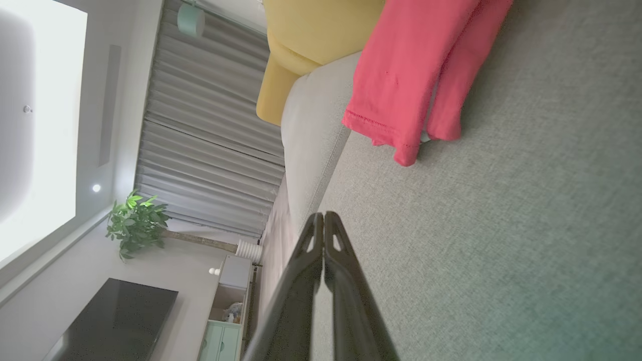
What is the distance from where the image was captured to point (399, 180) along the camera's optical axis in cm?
21.8

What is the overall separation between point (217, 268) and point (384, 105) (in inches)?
139.63

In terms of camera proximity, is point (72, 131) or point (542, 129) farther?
point (72, 131)

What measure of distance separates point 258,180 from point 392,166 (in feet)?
12.628

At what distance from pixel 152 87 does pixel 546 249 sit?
4.186m

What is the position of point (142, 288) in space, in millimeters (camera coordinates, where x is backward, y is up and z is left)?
(-2572, -939, 1907)

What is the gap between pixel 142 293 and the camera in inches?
99.34

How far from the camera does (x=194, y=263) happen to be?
3.237 meters

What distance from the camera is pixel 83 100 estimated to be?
8.306 feet

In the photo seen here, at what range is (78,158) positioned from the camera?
273.4 centimetres

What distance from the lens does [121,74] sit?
2971 millimetres

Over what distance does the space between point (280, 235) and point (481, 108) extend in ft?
8.658

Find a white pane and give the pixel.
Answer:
[34,125]

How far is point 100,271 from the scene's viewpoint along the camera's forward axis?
2.640m

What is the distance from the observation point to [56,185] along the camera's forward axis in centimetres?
245.1

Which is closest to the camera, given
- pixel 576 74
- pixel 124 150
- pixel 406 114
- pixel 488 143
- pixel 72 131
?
pixel 576 74

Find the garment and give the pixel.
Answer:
(401, 64)

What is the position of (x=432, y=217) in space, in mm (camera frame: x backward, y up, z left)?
(-173, -12, -78)

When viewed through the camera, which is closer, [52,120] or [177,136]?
[52,120]
